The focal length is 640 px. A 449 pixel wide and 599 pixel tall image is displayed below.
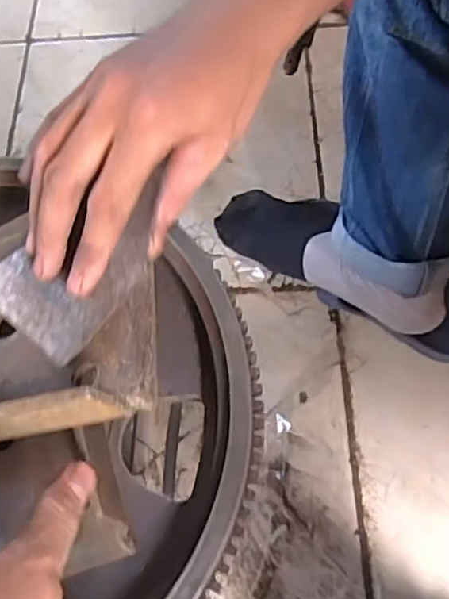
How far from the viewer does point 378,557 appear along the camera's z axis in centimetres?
63.7

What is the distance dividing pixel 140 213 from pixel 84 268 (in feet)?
0.12

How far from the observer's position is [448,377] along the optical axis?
0.69 metres

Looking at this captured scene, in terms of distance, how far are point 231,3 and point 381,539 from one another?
524mm

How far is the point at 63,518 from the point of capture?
242 mm

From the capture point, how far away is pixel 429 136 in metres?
0.48

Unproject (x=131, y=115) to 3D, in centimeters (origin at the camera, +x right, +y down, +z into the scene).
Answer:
(-4.0, -7.9, 26.0)

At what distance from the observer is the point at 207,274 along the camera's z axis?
357mm

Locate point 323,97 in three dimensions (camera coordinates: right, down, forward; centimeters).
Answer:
(12.7, -26.9, 82.8)

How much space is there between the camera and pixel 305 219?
2.321 feet

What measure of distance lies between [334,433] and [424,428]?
8.9 cm

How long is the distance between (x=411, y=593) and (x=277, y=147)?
0.50 meters

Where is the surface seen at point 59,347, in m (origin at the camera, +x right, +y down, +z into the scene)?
(-0.074, 0.020, 0.280)

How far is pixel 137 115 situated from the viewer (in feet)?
0.85

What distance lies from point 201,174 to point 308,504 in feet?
1.46

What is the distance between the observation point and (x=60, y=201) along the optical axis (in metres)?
0.28

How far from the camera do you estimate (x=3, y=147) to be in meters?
0.79
